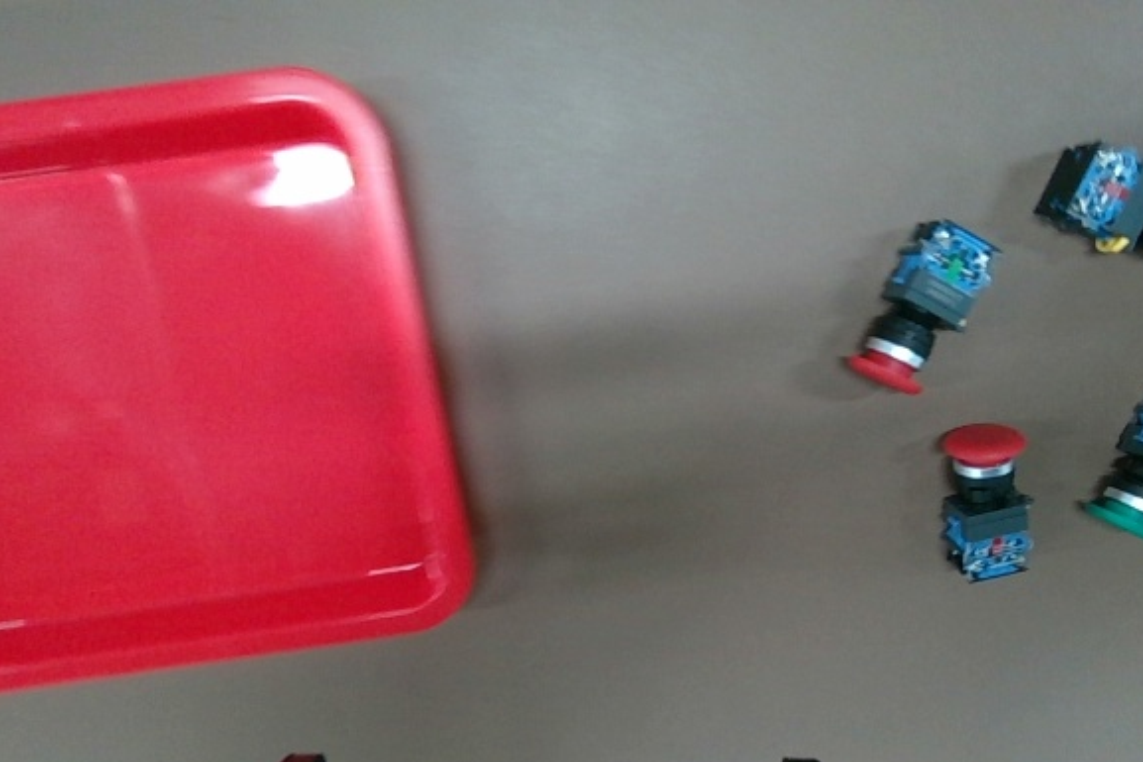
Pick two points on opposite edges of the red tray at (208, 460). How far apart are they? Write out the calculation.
True size ≈ 26.5 cm
Opposite edges: (147, 88), (222, 657)
Size in pixels = √((222 − 147)² + (657 − 88)²) = 574 px
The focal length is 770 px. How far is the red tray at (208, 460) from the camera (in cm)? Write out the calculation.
Depth = focal length × true size ÷ size in pixels = 770 × 26.5 ÷ 574 = 35.5 cm
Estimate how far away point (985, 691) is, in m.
0.463
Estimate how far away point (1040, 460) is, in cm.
41.9
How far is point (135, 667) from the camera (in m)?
0.394
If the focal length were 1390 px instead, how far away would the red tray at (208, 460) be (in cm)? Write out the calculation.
Depth = focal length × true size ÷ size in pixels = 1390 × 26.5 ÷ 574 = 64.2 cm
